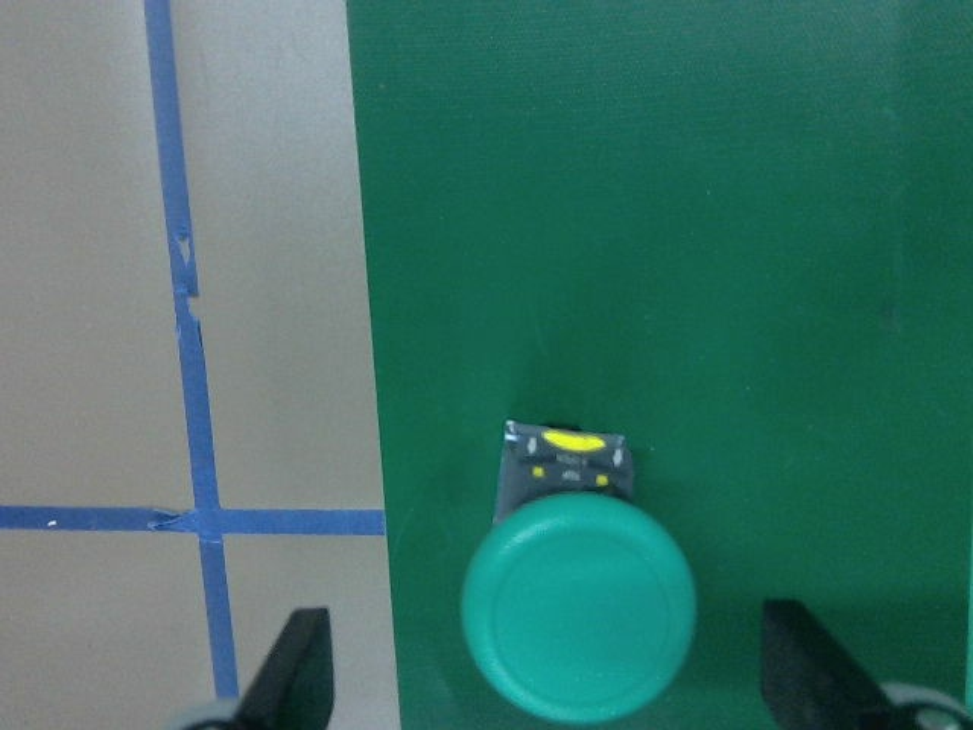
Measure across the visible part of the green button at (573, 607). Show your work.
True size ≈ 4.9 cm
Opposite edges: (462, 607), (694, 607)
Size in the image = 694 - 462 = 232 px
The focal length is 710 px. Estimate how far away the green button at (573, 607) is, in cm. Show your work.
Distance = focal length * true size / size in the image = 710 * 4.9 / 232 = 15.0 cm
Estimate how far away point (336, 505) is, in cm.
26.9
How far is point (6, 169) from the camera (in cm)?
26.7
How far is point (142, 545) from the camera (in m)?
0.282
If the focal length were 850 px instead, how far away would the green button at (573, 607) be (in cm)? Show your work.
Distance = focal length * true size / size in the image = 850 * 4.9 / 232 = 18.0 cm
